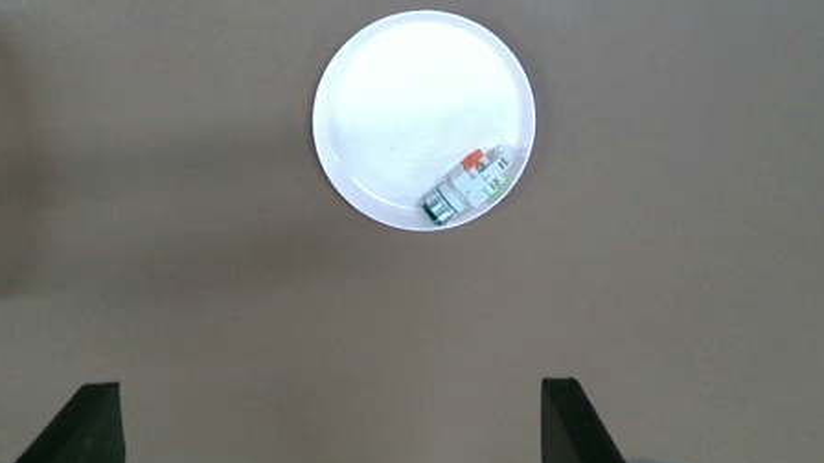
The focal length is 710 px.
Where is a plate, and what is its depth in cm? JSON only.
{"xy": [422, 90], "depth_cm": 59.9}
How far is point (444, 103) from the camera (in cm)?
60.1
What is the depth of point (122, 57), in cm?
60.3
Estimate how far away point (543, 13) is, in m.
0.590
